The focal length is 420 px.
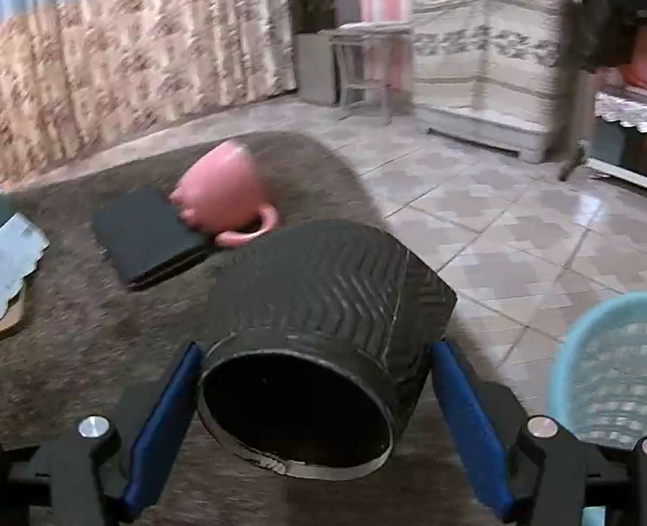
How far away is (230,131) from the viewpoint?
2.389 meters

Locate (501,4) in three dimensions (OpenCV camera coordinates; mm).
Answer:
(795, -1117, 1474)

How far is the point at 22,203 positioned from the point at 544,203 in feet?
5.300

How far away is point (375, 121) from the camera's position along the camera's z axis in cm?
236.8

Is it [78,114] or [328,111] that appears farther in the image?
[328,111]

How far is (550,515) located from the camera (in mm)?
52

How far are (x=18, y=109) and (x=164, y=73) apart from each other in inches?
38.48

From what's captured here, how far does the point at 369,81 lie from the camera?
2553mm

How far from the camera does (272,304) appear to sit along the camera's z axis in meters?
0.114

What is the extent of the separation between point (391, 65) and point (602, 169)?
4.745 ft

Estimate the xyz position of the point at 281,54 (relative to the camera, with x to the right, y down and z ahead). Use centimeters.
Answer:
(-30.2, -151.7, 280.0)

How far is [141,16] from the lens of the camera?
2060 millimetres

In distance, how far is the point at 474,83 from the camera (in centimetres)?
177.3

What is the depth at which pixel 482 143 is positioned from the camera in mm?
1993

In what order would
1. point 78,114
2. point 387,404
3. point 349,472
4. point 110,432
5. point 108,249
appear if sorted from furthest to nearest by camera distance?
point 78,114
point 108,249
point 349,472
point 387,404
point 110,432

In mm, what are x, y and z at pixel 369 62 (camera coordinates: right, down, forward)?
(304, -1300, 2517)

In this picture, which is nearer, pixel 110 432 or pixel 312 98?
pixel 110 432

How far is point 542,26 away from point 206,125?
2.024 m

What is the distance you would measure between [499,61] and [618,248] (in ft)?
3.263

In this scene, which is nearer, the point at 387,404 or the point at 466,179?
the point at 387,404

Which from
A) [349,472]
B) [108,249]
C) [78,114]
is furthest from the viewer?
[78,114]

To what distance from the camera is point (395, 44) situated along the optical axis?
2.306 m

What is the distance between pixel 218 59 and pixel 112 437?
9.572ft
